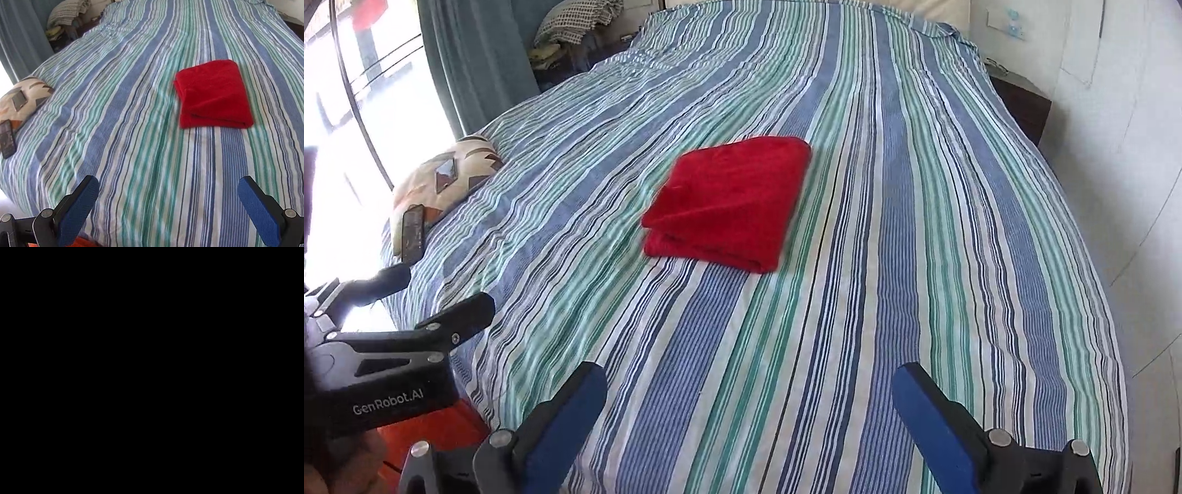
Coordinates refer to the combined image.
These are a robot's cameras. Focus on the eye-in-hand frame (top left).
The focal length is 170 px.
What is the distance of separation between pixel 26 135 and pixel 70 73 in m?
0.371

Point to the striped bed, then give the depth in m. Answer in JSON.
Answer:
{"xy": [142, 144], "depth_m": 0.377}

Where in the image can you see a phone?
[7, 139]

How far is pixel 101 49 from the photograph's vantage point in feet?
2.823

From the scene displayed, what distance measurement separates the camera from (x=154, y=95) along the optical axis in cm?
48.3

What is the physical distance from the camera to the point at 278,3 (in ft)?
3.423

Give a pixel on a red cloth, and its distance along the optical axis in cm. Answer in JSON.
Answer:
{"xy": [213, 95], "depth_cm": 39.1}

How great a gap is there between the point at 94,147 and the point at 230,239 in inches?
13.83

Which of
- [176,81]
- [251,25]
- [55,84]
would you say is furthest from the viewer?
[251,25]

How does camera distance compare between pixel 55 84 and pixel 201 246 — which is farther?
pixel 55 84

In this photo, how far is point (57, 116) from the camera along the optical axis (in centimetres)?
51.9

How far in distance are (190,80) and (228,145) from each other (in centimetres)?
21.3

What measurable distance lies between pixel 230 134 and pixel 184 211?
7.67 inches

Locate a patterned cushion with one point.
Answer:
[19,95]

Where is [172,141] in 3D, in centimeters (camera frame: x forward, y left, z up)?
(36.7, -4.4, -4.0)

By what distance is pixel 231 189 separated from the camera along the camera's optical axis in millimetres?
265

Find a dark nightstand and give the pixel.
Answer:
(298, 29)

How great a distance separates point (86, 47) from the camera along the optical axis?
98.4 cm

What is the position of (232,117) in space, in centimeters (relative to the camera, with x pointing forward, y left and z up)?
(35.4, -18.4, 1.4)

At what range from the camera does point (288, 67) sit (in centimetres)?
45.3

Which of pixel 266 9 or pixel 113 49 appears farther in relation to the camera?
pixel 266 9

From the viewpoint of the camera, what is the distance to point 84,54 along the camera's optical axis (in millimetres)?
882
